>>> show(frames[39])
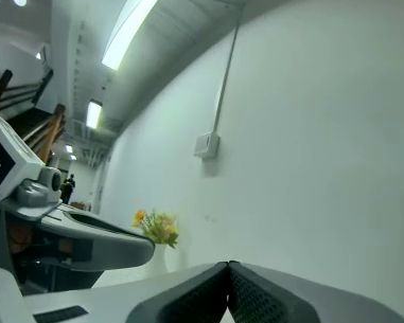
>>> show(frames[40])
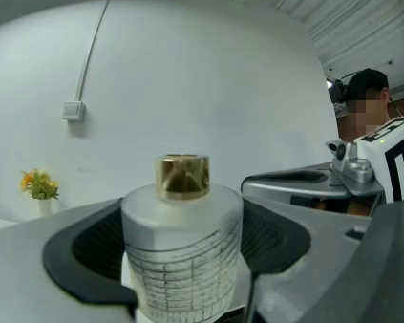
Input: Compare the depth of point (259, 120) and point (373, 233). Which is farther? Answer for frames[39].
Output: Point (259, 120) is farther.
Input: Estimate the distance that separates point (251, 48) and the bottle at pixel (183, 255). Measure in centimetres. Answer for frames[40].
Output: Close to 115.1 cm.
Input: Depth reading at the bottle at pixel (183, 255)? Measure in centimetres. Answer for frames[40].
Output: Estimated at 7.0 cm.
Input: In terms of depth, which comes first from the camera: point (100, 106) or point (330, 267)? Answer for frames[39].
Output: Point (330, 267), it seems.
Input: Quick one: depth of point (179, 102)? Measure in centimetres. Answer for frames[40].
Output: About 65.0 cm from the camera.
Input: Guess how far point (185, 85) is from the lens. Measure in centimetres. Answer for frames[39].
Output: Roughly 109.9 cm from the viewpoint.
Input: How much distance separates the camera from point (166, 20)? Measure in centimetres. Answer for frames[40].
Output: That's 59.7 cm.
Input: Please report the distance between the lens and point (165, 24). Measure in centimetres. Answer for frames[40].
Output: The camera is 59.8 cm from point (165, 24).
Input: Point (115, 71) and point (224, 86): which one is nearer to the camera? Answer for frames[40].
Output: The closer one is point (115, 71).
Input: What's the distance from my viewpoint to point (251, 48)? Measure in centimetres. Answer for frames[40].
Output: I'd estimate 79.4 cm.
